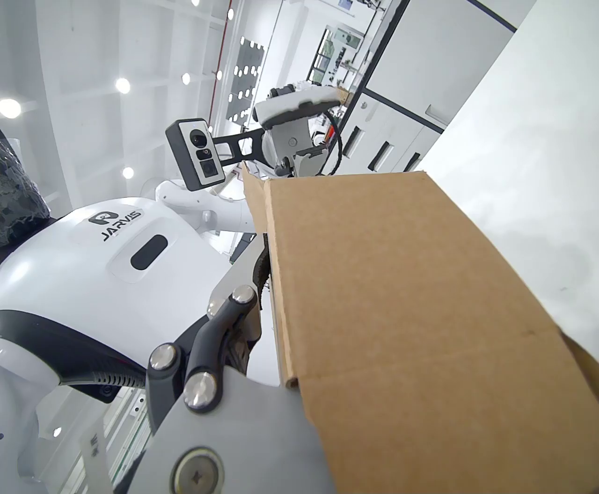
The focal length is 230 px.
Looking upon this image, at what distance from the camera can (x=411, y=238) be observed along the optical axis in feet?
0.275

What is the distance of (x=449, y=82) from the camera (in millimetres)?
777

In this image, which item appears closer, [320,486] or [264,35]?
[320,486]

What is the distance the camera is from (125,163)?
4212 millimetres

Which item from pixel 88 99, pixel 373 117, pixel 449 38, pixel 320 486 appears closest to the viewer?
pixel 320 486

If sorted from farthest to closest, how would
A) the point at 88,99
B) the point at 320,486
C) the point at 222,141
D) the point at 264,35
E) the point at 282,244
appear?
1. the point at 264,35
2. the point at 88,99
3. the point at 222,141
4. the point at 282,244
5. the point at 320,486

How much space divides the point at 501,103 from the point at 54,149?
4.727 metres

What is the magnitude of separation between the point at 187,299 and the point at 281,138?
25.8cm

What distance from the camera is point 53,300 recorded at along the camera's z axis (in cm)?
23.9

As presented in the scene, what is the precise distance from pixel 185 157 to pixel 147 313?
201mm

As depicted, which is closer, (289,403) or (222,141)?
(289,403)

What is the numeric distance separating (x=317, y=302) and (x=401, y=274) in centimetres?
3.0

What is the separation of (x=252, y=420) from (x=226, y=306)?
0.038 metres

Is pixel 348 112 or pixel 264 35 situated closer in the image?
pixel 348 112

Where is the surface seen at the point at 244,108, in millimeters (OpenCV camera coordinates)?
(-1316, -3718, 6325)

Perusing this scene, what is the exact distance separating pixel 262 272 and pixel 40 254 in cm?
34.0

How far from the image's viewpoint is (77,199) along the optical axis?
3.517m

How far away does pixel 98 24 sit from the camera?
2905mm

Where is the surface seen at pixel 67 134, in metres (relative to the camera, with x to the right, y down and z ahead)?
(-3.284, -1.545, 3.113)

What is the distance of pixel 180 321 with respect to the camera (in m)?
0.308

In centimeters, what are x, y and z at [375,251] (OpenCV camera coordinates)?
(3.0, 0.4, 7.9)

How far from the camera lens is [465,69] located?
737 mm

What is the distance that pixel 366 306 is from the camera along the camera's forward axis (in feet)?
0.215
